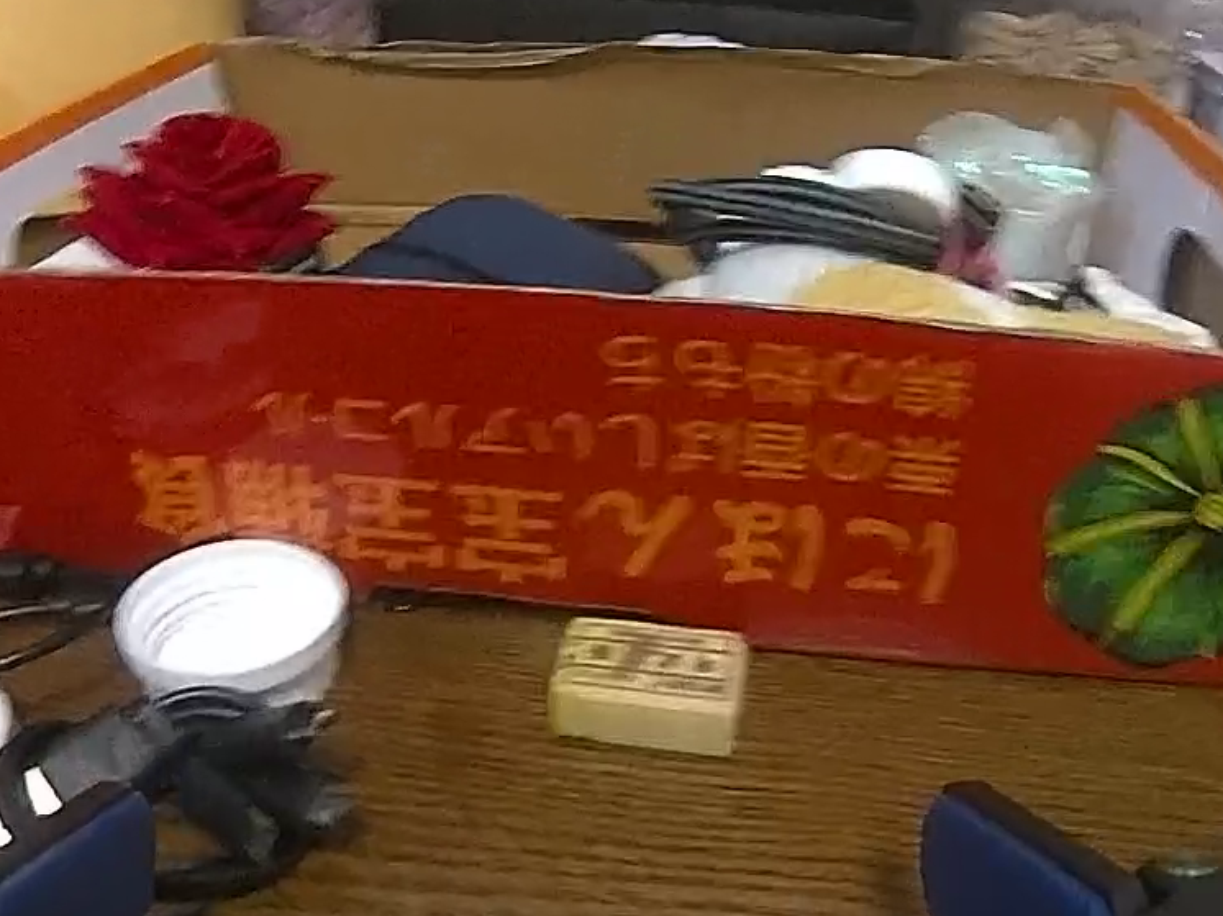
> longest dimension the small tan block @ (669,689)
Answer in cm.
about 3.2 centimetres
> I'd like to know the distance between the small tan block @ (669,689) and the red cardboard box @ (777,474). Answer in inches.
about 1.6 inches
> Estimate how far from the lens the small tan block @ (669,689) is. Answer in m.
about 0.201 metres
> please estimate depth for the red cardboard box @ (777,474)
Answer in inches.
about 8.0 inches
